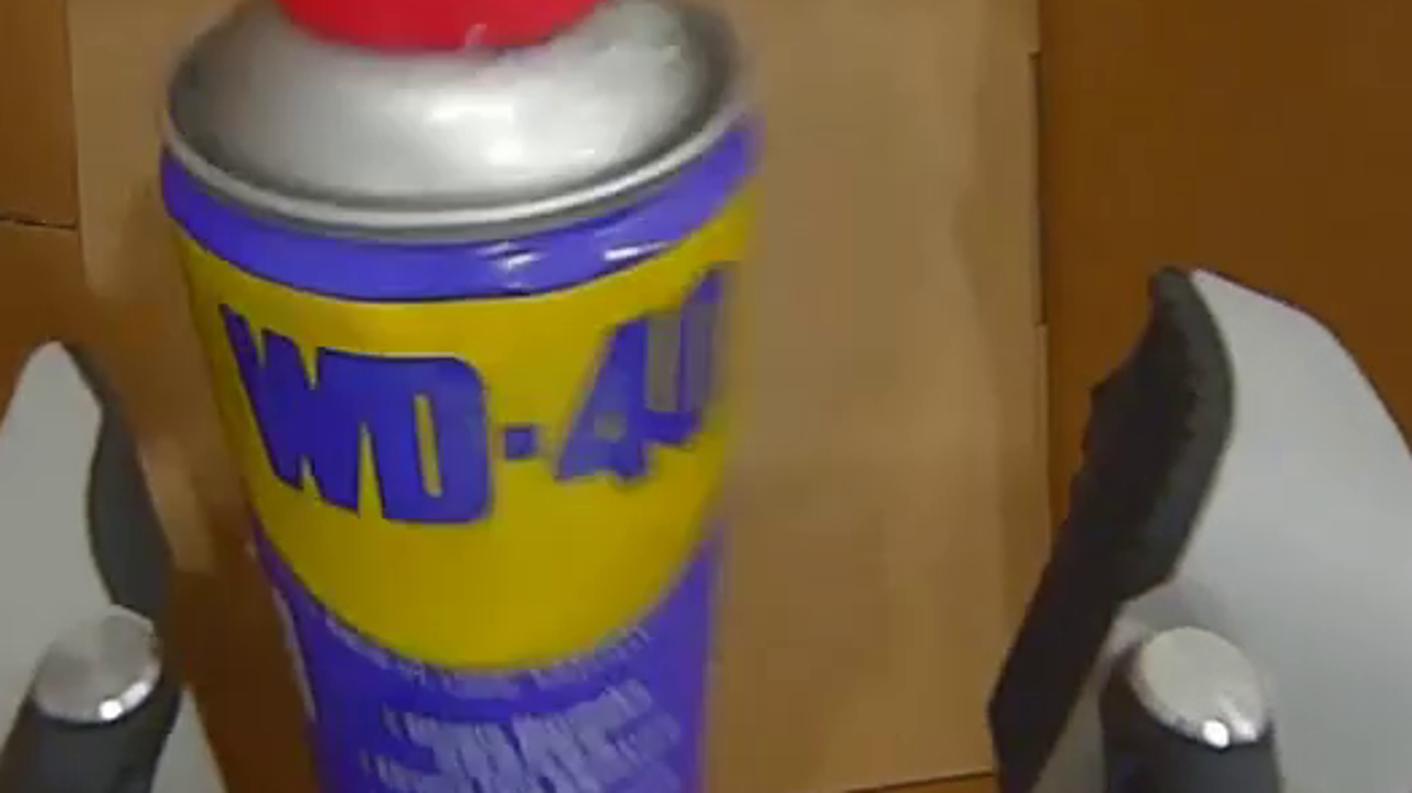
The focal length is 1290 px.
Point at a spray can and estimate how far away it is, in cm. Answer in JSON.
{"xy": [453, 178], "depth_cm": 11.0}
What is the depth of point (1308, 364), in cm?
9.6
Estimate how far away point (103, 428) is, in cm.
10.7
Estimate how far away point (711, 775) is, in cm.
28.9
